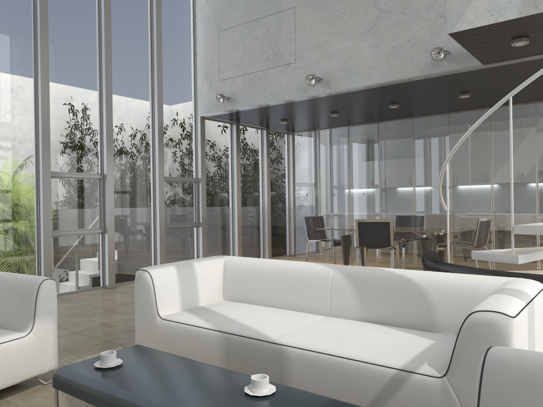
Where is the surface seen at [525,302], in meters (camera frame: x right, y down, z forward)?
(1.20, 0.47, 2.22)

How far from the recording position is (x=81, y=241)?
6438 mm

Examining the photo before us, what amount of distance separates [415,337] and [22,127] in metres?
5.29

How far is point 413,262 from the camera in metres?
8.66

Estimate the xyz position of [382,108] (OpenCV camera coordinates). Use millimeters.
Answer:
(1828, -1558, 7738)

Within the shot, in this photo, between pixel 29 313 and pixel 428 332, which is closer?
pixel 428 332

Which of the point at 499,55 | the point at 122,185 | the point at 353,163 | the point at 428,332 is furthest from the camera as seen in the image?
the point at 353,163

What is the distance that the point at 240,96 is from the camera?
751 cm

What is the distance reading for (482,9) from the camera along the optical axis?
4119 mm

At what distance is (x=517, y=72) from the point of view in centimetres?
563

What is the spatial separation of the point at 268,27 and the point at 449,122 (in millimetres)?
3546

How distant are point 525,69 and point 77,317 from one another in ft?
18.9

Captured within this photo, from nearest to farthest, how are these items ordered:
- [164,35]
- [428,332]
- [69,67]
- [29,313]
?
[428,332], [29,313], [69,67], [164,35]

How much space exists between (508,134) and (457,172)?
3.25ft

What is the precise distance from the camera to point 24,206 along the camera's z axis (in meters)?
5.84

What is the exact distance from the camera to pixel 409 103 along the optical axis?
7305 mm

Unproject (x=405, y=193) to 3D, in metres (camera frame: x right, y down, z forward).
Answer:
(2.49, -0.19, 8.73)

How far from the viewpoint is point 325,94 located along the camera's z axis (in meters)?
6.55

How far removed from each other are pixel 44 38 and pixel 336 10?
3837mm

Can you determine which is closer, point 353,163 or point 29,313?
point 29,313

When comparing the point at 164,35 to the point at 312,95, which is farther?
the point at 164,35

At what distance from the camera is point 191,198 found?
8039 mm

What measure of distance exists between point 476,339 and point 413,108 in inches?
246
